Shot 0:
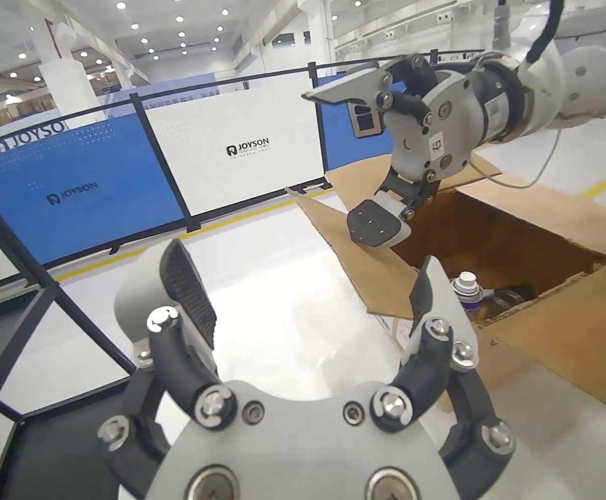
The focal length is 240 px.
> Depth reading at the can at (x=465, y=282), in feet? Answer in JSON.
{"value_ft": 0.9}
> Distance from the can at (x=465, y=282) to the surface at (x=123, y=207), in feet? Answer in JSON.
{"value_ft": 8.5}
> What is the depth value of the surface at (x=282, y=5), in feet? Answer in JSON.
{"value_ft": 15.9}
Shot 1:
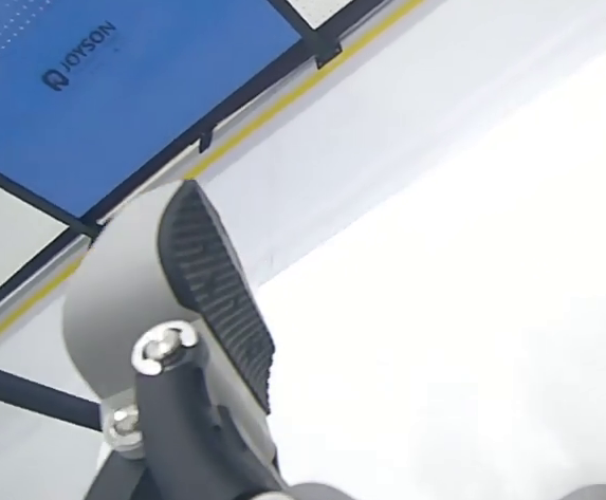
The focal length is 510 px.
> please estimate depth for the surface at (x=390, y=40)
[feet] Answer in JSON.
{"value_ft": 6.4}
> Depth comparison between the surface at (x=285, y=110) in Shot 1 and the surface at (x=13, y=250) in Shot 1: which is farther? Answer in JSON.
{"value": "surface at (x=13, y=250) in Shot 1"}
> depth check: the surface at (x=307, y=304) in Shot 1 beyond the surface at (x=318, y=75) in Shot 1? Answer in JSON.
{"value": false}
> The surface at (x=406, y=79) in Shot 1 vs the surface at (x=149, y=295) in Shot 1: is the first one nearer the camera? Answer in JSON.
{"value": false}
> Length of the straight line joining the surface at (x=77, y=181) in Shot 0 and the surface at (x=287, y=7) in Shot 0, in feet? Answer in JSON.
{"value_ft": 19.0}
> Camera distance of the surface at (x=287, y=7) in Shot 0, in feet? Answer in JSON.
{"value_ft": 15.7}
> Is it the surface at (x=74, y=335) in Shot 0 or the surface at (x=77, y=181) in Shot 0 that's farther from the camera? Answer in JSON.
{"value": "surface at (x=77, y=181) in Shot 0"}
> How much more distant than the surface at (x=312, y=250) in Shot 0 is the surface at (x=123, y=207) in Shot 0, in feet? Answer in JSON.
{"value_ft": 1.0}
